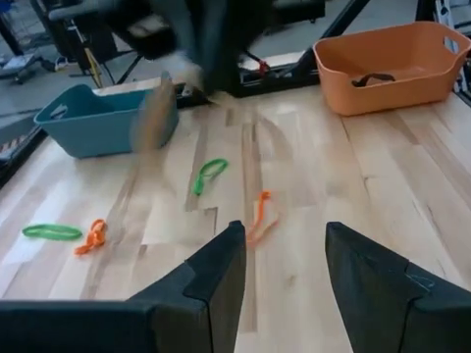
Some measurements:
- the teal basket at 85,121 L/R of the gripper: Left.
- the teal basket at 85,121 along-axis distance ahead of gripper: 36.3 cm.
